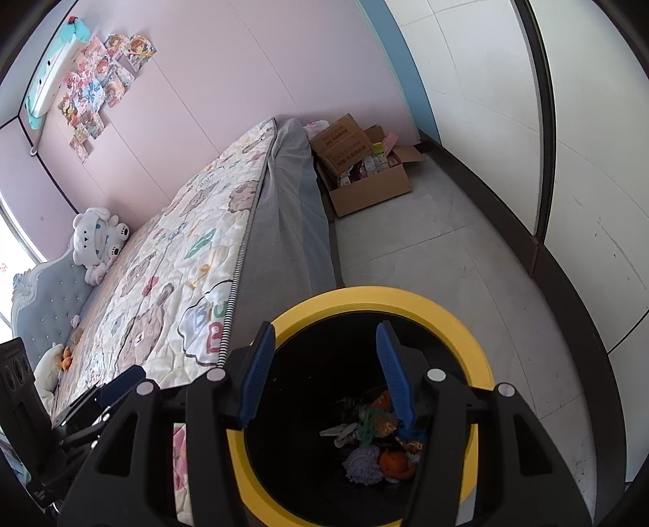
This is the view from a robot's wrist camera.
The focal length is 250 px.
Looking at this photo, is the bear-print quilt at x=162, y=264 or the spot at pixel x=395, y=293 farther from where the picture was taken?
The bear-print quilt at x=162, y=264
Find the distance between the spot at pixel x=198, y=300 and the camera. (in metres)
Approx. 0.36 metres
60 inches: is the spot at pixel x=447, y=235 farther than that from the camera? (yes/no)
No
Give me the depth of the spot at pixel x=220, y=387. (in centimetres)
Approx. 7 centimetres
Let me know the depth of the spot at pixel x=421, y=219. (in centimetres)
Approx. 108 centimetres
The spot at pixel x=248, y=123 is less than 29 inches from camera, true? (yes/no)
No
